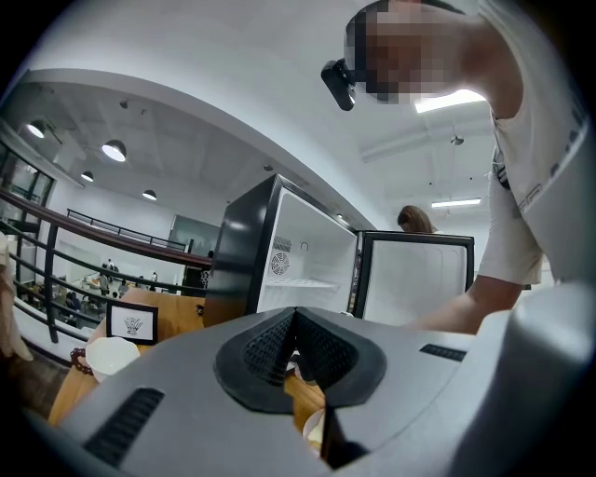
Which object has the greater depth, the spot at x=359, y=331 or the spot at x=336, y=197? Reply in plain English.
When the spot at x=359, y=331 and the spot at x=336, y=197 are compared by camera distance, the farther is the spot at x=336, y=197.

depth of the spot at x=376, y=184
(Unit: m) Reply in plain English.
The spot at x=376, y=184 is at a depth of 3.16 metres.

The open fridge at x=306, y=251 or the spot at x=244, y=319: which one is farther away from the camera? Reply in plain English.
Seen from the camera, of the open fridge at x=306, y=251 and the spot at x=244, y=319 the further one is the open fridge at x=306, y=251.

